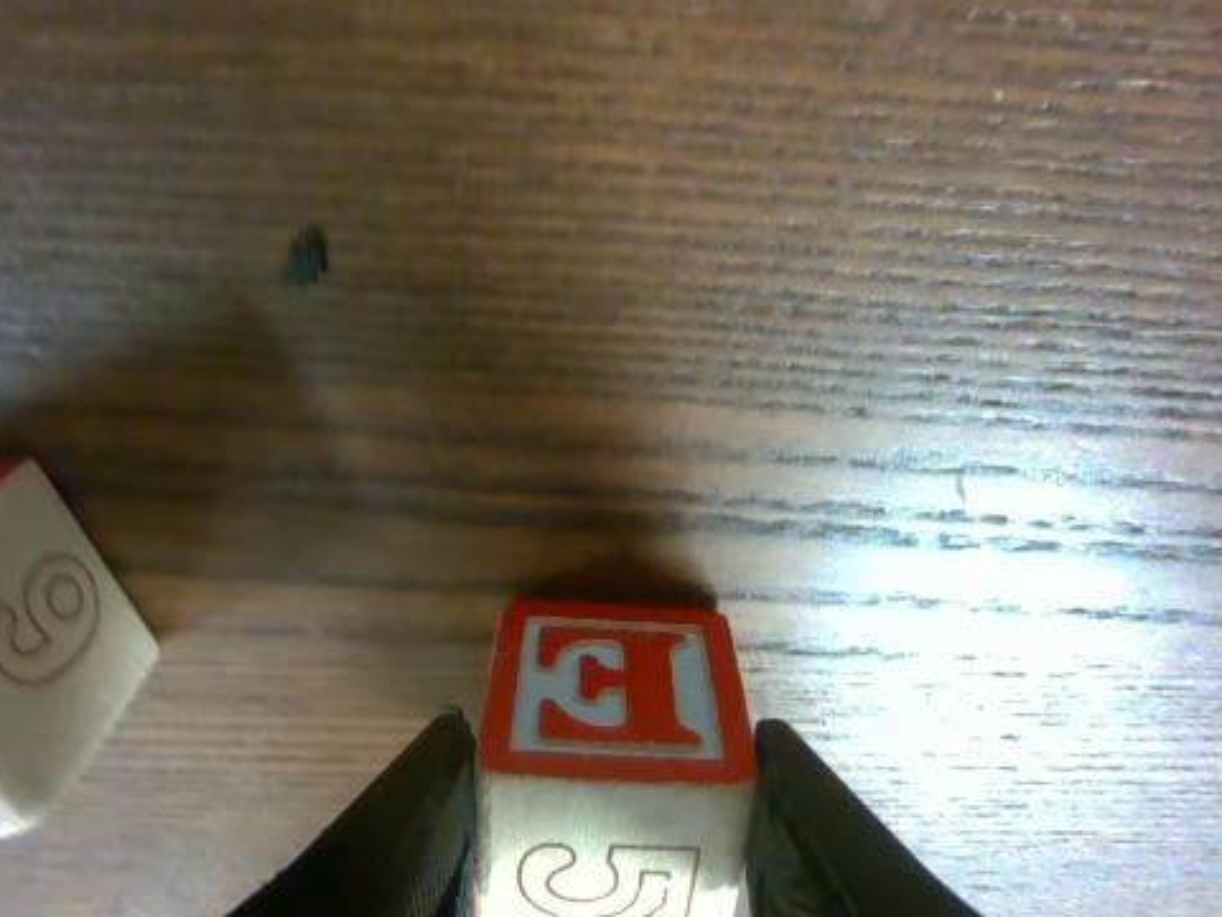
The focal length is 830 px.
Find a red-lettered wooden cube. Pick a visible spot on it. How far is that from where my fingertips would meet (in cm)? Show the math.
Where the fingertips would meet: pixel (604, 759), depth ≈ 9.5 cm
Red-lettered wooden cube: pixel (617, 750), depth ≈ 8.3 cm
Forward = object depth − fingertip depth = 8.3 − 9.5 = -1.2 cm
Right of the fingertips ≈ 0.1 cm
Down from the fingertips ≈ -0.5 cm
Distance = √(forward² + right² + down²) = √((-1.2)² + 0.1² + (-0.5)²) = 1.3 cm
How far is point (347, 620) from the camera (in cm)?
11.0
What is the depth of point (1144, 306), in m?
0.095
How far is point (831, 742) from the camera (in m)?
0.123
